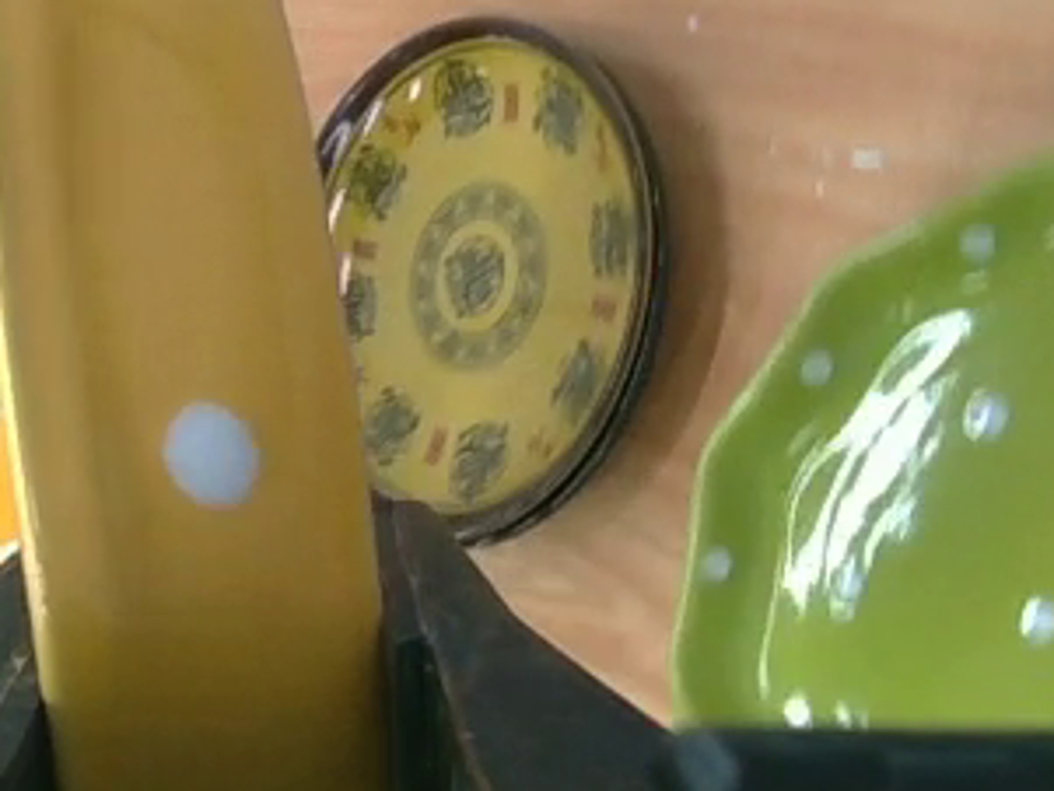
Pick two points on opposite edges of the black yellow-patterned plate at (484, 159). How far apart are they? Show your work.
Real size ≈ 14.5 cm
Edge pixels: (465, 24), (542, 511)
Size in pixels = sqrt((542 - 465)^2 + (511 - 24)^2) = 493 px
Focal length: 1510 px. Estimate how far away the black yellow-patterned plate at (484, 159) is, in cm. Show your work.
Depth = focal length * real size / size in pixels = 1510 * 14.5 / 493 = 44.4 cm
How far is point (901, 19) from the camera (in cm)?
35.4
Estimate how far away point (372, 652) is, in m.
0.099
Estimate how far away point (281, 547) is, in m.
0.098
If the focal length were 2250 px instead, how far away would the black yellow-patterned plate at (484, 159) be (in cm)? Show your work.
Depth = focal length * real size / size in pixels = 2250 * 14.5 / 493 = 66.2 cm
